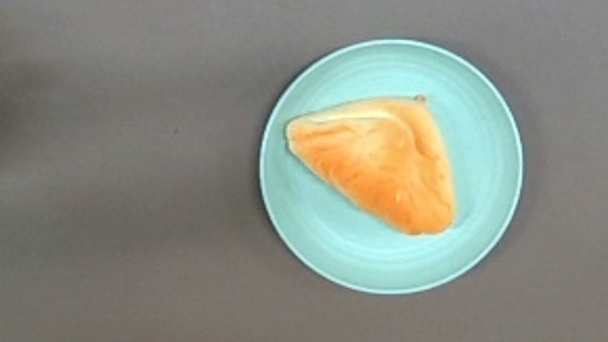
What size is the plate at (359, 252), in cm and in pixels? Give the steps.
Actual size: about 20.0 cm
Opposite edges: (261, 166), (523, 166)
Size in the image = 523 - 261 = 262 px
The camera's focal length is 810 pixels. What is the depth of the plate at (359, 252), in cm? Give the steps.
Depth = focal length * actual size / size in the image = 810 * 20.0 / 262 = 61.8 cm
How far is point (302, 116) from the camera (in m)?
0.615
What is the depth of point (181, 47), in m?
0.621
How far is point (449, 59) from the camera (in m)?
0.612
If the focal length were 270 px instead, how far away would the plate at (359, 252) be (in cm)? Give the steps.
Depth = focal length * actual size / size in the image = 270 * 20.0 / 262 = 20.6 cm
